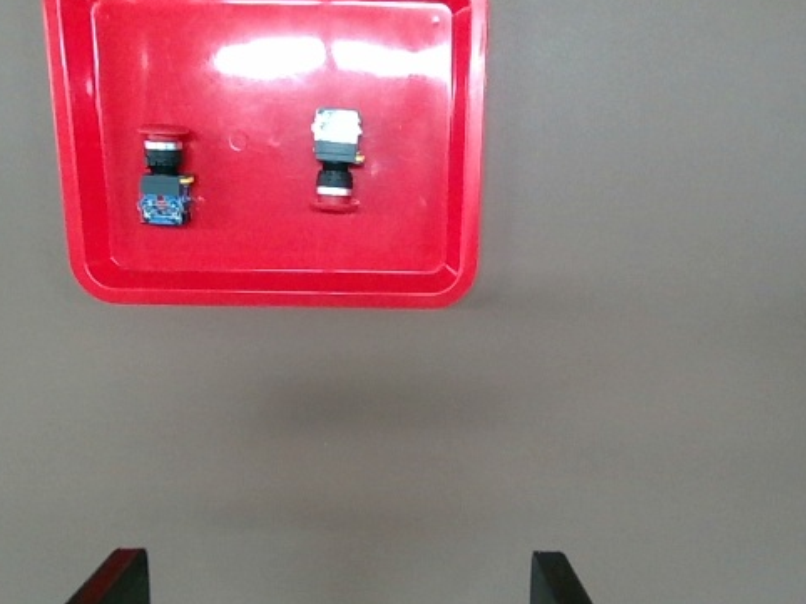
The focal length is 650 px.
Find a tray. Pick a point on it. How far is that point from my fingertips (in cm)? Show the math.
Where the fingertips would meet: at (342, 565), depth ≈ 16.4 cm
Tray: at (261, 245), depth ≈ 55.0 cm
Forward = object depth - fingertip depth = 55.0 - 16.4 = 38.6 cm
Right of the fingertips ≈ -9.2 cm
Down from the fingertips ≈ -12.6 cm
Straight-line distance = √(forward² + right² + down²) = √(38.6² + (-9.2)² + (-12.6)²) = 41.6 cm
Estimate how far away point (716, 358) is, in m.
0.57
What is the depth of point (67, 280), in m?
0.56
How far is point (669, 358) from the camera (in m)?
0.57
